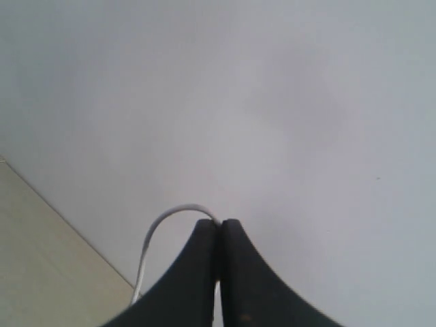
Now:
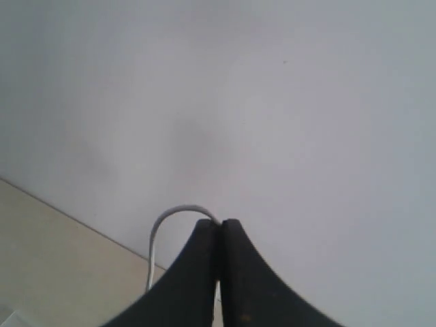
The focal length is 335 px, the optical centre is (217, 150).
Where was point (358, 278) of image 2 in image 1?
out of view
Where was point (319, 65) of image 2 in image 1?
[417, 188]
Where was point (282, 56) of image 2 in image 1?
[376, 174]
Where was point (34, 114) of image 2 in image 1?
[130, 190]
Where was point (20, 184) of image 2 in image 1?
[101, 251]
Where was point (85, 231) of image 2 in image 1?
hidden
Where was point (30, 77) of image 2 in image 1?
[136, 158]
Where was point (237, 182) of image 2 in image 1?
[313, 293]
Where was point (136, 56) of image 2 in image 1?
[231, 154]
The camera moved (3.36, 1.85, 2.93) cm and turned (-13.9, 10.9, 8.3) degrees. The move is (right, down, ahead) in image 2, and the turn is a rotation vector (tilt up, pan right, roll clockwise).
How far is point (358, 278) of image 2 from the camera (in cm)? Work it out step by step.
Same point in image 1: out of view, so can't triangulate
Estimated depth ≈ 60.5 cm
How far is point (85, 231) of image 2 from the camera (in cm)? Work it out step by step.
Same point in image 1: hidden, so can't triangulate
Estimated depth ≈ 76.3 cm
